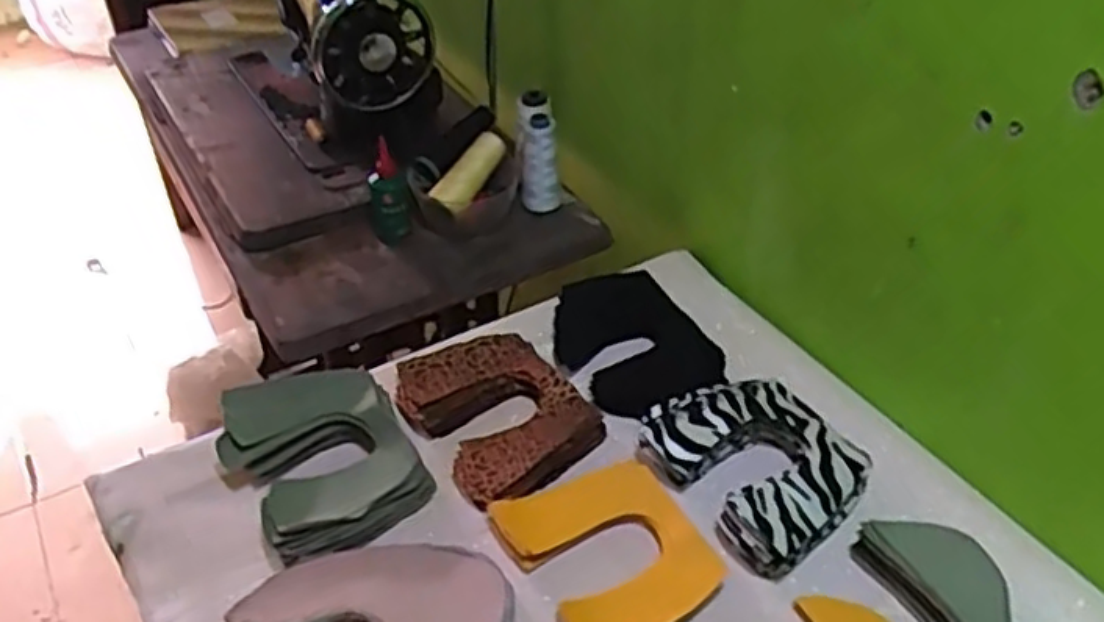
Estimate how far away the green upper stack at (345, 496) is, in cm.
74.8
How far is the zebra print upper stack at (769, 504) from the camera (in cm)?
74.3
